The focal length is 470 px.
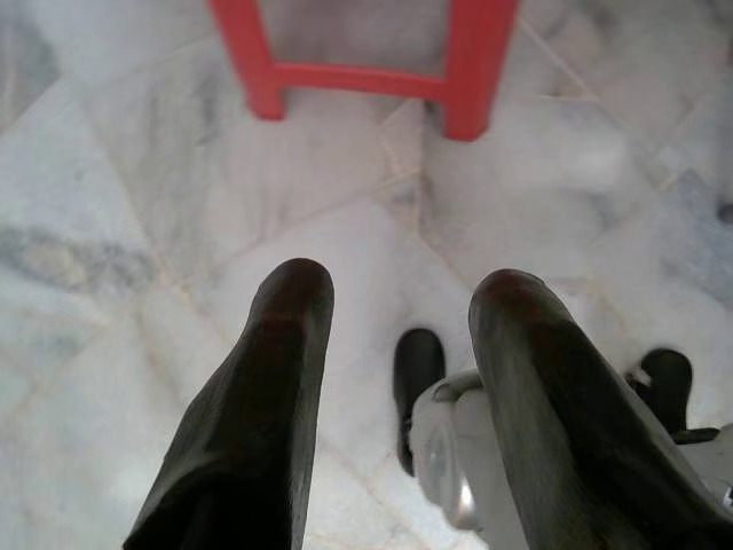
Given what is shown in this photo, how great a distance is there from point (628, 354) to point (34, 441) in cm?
84.6

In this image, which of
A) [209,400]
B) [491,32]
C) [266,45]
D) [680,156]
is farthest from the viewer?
[680,156]

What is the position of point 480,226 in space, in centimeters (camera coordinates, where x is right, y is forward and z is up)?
(15.5, 64.6, 6.5)

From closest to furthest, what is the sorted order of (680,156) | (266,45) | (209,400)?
(209,400), (266,45), (680,156)

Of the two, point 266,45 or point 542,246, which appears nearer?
point 266,45

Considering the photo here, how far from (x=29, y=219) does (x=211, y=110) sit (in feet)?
1.03

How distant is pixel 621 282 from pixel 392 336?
322 mm

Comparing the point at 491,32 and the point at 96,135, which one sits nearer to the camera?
the point at 491,32

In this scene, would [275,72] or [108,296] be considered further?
[108,296]

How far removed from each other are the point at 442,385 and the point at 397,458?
327mm

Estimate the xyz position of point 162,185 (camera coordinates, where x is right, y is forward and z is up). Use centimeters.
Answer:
(-29.8, 67.3, 12.8)

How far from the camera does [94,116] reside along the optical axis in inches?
27.00

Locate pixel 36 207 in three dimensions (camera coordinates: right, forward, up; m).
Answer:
(-0.490, 0.685, 0.097)

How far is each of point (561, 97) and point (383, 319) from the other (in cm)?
39.8

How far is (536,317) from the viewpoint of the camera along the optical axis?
0.258 ft

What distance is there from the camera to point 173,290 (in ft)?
2.18

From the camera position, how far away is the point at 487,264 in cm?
64.4

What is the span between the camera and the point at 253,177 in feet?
2.18

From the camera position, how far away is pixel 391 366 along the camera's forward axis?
25.21 inches

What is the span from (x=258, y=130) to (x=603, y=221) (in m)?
0.50

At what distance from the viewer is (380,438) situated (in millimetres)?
637

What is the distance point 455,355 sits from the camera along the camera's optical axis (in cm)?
63.8

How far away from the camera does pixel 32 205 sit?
0.69 meters
